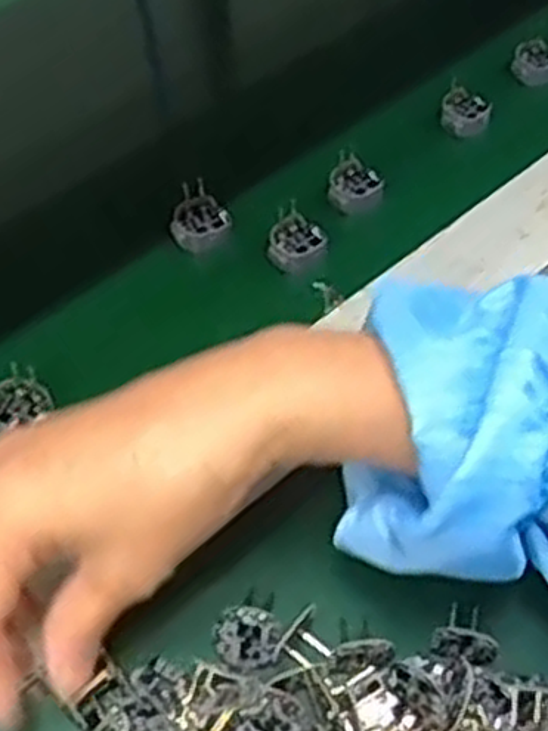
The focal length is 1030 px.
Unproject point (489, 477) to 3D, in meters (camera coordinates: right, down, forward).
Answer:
(0.064, 0.033, 0.306)

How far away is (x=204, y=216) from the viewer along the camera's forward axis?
0.512 meters

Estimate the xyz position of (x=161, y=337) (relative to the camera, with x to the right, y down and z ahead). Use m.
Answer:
(-0.068, -0.018, 0.636)

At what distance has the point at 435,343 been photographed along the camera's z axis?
327mm

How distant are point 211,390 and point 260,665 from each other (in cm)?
11.9

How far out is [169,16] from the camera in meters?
0.874

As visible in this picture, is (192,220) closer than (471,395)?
No

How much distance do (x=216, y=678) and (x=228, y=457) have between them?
0.302ft

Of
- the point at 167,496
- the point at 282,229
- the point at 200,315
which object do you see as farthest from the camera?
the point at 200,315

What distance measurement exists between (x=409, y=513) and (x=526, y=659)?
0.292 feet

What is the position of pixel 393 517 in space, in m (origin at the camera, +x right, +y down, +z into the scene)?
(0.040, 0.051, 0.347)

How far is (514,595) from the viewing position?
0.392 m

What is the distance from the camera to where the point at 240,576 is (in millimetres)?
404

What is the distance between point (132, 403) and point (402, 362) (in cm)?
8.6

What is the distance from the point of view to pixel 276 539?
1.325ft

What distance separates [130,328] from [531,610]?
13.03 inches

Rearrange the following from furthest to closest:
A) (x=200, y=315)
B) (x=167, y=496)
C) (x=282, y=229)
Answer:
1. (x=200, y=315)
2. (x=282, y=229)
3. (x=167, y=496)

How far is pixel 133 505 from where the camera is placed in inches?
12.40

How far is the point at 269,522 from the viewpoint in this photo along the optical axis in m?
0.405

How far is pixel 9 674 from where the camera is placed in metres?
0.348

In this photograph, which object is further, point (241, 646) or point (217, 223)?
point (217, 223)

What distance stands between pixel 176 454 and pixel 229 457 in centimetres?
1.6

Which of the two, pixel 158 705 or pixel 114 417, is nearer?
pixel 114 417
